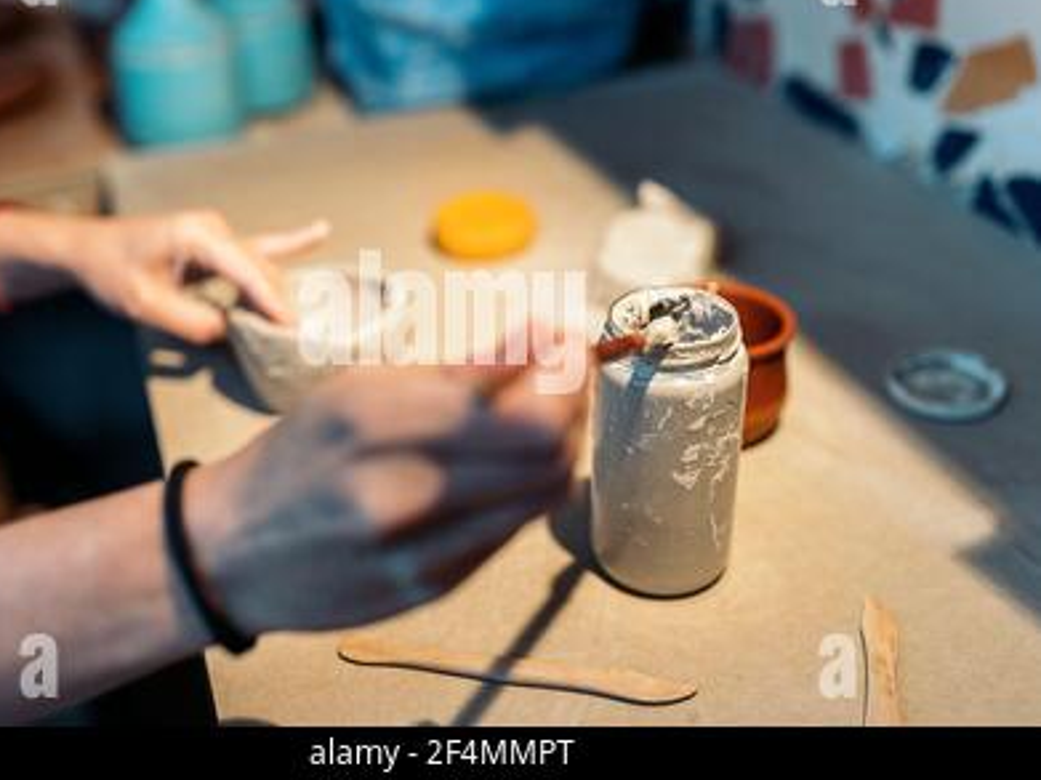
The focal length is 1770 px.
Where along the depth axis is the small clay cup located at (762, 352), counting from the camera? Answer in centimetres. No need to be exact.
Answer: 76
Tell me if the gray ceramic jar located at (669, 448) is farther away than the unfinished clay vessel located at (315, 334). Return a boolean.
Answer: false
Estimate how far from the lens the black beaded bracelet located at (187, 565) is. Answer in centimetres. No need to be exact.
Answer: 64
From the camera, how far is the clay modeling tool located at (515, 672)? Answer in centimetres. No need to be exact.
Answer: 70
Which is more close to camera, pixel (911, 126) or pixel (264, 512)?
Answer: pixel (264, 512)
